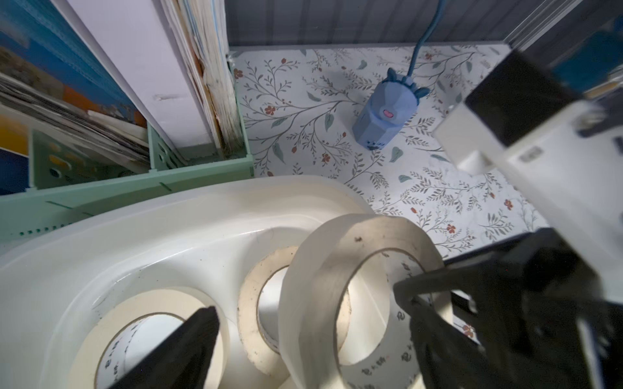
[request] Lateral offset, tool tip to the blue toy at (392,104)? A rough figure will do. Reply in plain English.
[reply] 10 centimeters to the right to line up with the blue toy at (392,104).
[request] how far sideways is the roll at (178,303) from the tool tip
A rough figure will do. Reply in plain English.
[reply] 12 centimeters to the left or so.
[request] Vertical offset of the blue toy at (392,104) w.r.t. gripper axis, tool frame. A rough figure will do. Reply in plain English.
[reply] Looks like 6 centimeters up.
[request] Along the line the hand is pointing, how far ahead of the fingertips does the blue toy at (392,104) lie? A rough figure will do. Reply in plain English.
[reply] Around 22 centimeters forward.
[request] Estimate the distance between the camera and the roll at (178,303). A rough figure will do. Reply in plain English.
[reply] Close to 20 centimeters.
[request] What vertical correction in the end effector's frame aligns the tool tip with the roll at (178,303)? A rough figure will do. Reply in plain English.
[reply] The TCP, moving up or down in the tool frame to center on the roll at (178,303), needs to go 9 centimeters down.
